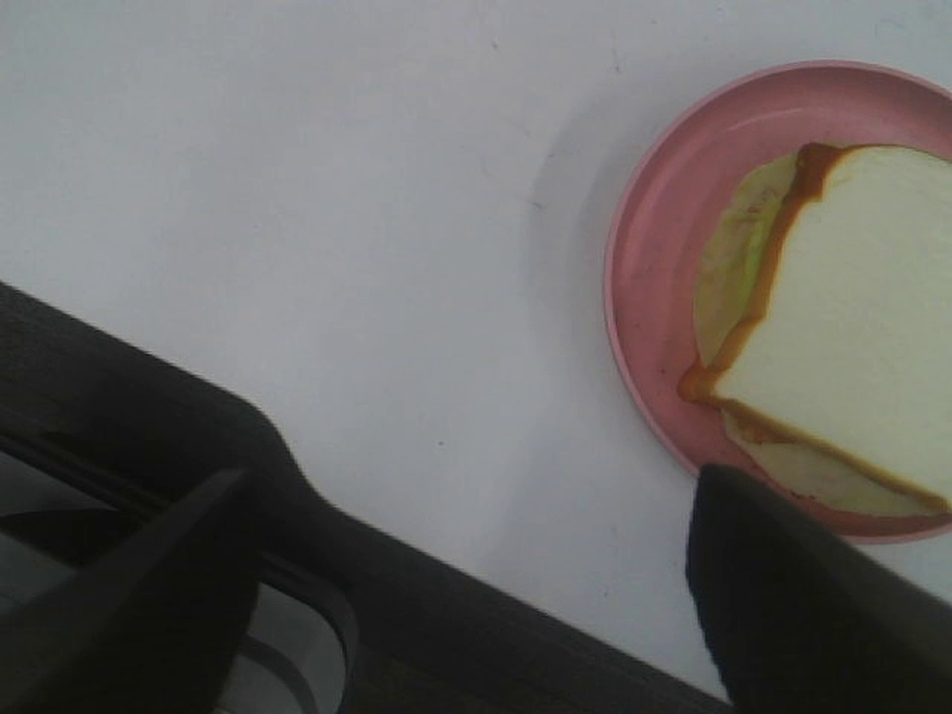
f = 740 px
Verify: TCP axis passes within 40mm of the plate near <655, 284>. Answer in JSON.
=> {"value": false}
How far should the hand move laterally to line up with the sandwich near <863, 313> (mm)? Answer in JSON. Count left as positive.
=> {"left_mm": -153}
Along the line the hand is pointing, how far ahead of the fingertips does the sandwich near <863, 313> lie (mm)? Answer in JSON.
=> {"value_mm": 168}
